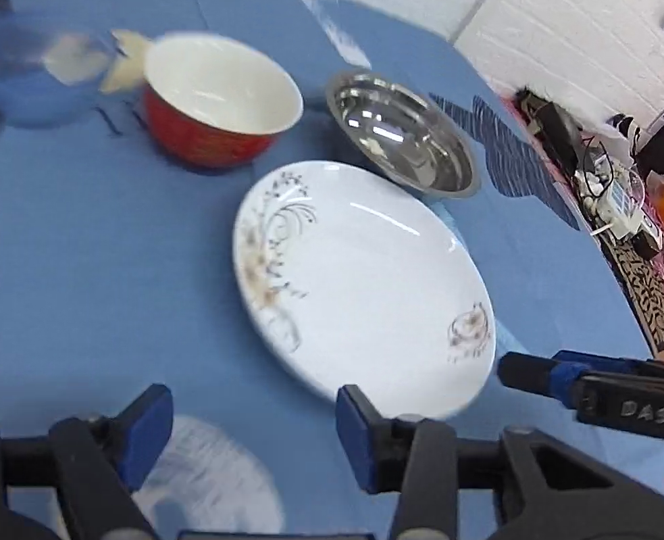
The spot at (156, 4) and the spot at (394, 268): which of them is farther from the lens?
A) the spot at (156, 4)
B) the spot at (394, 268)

A

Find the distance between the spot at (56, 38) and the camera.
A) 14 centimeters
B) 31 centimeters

B

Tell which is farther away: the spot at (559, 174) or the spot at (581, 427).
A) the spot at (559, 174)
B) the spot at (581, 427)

A

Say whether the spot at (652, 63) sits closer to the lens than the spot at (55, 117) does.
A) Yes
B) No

B

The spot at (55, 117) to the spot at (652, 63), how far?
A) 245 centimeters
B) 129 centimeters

B

